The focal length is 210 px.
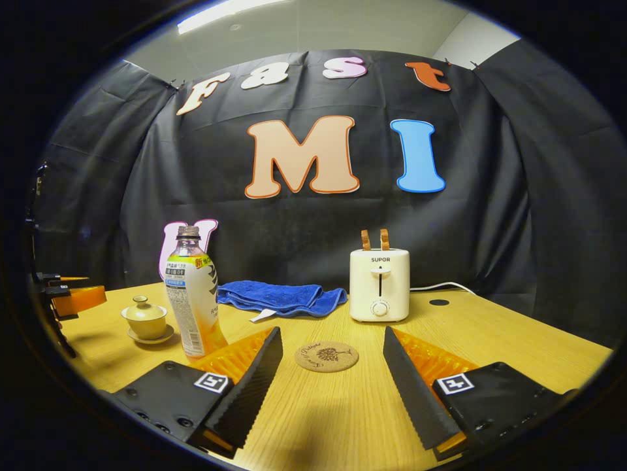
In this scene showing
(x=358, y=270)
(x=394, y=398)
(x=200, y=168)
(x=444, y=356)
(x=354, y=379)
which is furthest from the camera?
(x=200, y=168)

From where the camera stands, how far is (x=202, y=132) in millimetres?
797

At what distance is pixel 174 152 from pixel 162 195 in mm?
261

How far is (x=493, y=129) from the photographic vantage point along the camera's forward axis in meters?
0.456

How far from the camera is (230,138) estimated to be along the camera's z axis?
0.767 metres

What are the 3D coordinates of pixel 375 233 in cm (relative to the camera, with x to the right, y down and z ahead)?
(19.6, -0.6, 64.8)

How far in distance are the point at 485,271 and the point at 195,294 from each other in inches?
28.89

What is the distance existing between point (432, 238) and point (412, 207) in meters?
0.129

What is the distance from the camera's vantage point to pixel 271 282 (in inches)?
30.43

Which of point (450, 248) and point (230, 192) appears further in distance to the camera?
point (230, 192)

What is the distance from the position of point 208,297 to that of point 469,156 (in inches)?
32.41

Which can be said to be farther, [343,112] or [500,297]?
[343,112]

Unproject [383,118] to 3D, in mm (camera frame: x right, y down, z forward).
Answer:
(248, -505, 648)

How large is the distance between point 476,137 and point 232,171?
3.074 ft

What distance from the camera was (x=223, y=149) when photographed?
775mm

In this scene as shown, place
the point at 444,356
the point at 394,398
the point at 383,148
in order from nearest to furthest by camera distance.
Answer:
the point at 444,356, the point at 394,398, the point at 383,148

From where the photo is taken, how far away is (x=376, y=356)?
250 millimetres

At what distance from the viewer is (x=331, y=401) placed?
0.157 meters

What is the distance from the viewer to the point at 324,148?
67.7 centimetres

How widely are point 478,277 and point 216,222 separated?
99.0 cm

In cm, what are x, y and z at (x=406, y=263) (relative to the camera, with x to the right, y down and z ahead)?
(17.7, 6.0, 37.0)

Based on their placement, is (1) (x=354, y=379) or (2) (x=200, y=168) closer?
(1) (x=354, y=379)

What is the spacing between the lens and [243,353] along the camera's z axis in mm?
107
